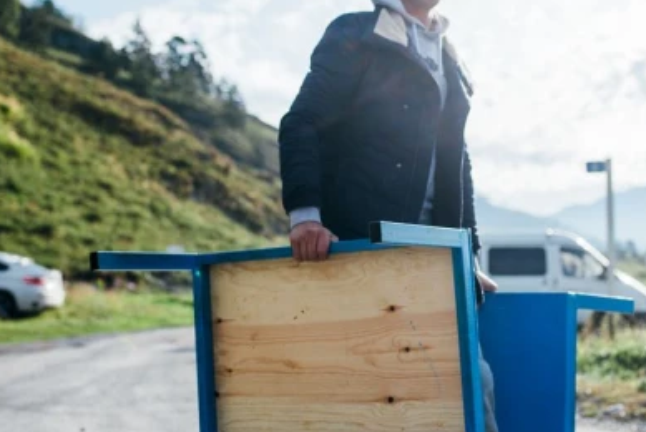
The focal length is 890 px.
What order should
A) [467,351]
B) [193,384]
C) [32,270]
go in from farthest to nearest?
[32,270] → [193,384] → [467,351]

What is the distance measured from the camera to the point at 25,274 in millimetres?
22096

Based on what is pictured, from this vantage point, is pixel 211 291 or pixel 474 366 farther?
pixel 211 291

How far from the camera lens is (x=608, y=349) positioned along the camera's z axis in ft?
40.3

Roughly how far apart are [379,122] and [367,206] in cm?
29

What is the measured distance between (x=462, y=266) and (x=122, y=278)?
3401cm

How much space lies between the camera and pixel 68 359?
13965mm

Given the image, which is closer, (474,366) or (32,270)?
(474,366)

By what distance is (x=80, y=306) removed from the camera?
2607 centimetres

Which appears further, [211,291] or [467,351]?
[211,291]

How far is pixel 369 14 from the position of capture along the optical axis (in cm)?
309

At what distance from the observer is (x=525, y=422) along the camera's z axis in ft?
10.5

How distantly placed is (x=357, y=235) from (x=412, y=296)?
1.39 ft

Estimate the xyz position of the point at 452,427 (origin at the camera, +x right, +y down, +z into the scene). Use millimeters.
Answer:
(382, 622, 2626)

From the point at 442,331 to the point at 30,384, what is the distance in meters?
9.00

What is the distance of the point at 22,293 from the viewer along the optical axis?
22.0 m

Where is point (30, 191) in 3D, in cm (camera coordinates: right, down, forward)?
(-1364, -115, 4249)

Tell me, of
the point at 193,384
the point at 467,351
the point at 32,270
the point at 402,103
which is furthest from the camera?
the point at 32,270

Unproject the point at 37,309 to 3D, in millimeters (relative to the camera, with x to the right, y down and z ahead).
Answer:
(-6973, 2284, 22338)

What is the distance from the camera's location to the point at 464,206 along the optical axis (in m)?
3.42

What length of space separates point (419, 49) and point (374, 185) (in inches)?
20.3

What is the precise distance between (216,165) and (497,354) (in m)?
68.6

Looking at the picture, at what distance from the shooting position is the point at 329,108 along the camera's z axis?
3.00 m
